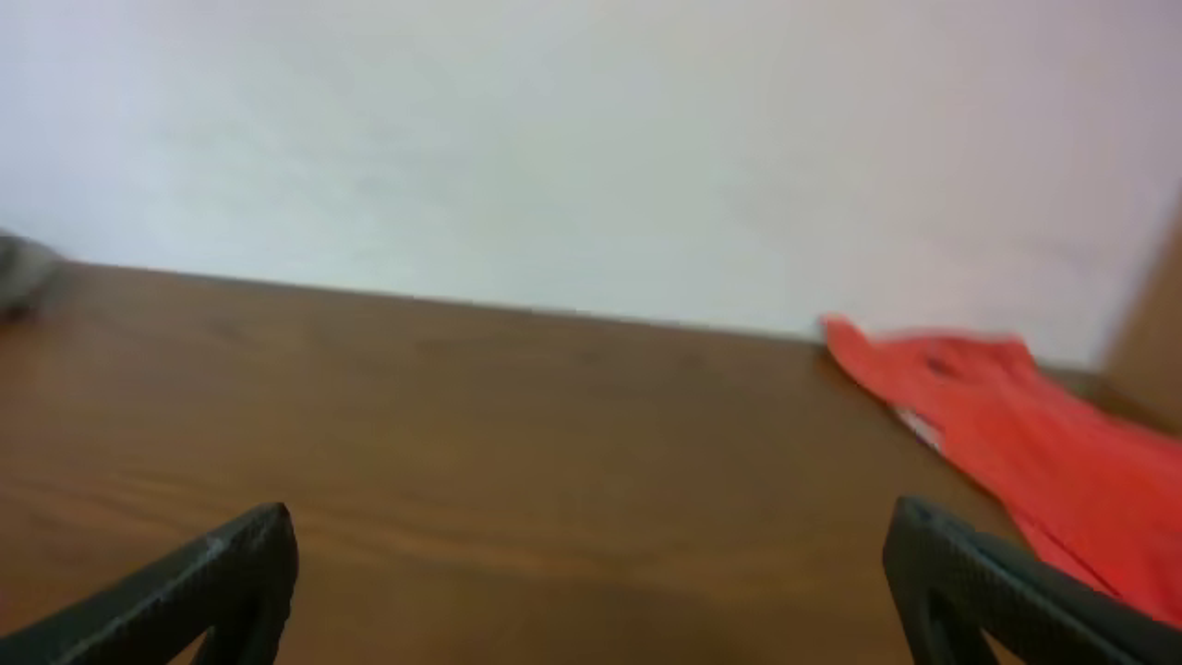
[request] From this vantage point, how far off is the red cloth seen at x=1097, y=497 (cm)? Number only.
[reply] 41.9
